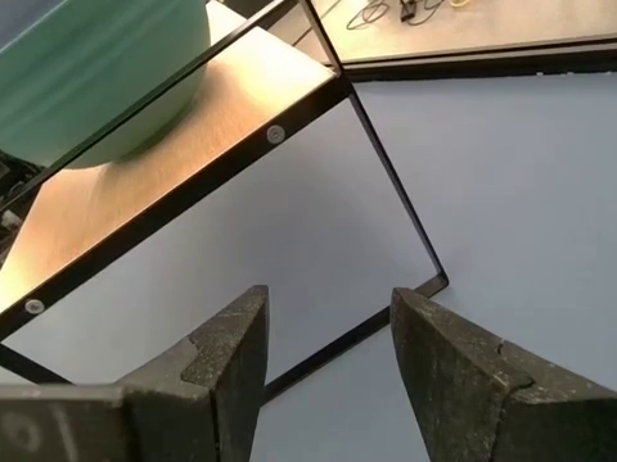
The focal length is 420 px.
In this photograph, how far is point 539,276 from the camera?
0.239 meters

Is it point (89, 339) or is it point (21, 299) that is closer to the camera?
point (21, 299)

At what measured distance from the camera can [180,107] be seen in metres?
0.248

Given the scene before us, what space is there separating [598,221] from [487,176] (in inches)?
3.30

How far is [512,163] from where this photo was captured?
0.309 m

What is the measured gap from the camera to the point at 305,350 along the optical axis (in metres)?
0.280

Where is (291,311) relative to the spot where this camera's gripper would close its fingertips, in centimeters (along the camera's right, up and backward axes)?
(-2.0, -4.1, -20.0)

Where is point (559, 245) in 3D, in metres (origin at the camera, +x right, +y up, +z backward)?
(0.148, -0.009, -0.246)

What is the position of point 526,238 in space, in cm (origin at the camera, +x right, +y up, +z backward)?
(13.5, -0.4, -26.0)

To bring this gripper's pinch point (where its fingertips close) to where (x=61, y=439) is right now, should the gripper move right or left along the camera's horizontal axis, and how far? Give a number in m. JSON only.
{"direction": "left", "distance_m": 0.028}

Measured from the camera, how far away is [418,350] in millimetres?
89

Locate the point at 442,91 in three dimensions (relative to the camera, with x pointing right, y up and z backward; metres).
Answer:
(0.135, 0.141, -0.421)

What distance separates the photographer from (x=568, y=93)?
1.085 ft

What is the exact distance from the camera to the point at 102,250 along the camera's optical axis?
0.184 meters

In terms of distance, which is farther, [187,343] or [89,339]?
[89,339]

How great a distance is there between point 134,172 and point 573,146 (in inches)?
11.42

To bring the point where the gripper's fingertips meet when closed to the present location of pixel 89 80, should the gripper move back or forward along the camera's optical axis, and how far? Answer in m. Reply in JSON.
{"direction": "forward", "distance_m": 0.068}

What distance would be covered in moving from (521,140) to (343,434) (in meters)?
0.250

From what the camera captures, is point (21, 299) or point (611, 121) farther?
point (611, 121)

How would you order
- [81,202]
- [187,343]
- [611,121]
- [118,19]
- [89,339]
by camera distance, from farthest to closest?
[89,339] > [611,121] > [81,202] > [118,19] > [187,343]

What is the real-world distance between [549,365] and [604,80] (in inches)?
13.66

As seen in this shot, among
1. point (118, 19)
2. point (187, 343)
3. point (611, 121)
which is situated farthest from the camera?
point (611, 121)

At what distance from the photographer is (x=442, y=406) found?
0.079m

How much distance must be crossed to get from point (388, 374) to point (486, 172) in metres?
0.171

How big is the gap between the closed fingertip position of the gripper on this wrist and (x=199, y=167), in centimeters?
10.1

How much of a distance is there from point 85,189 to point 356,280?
0.622ft

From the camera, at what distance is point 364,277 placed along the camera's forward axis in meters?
0.299
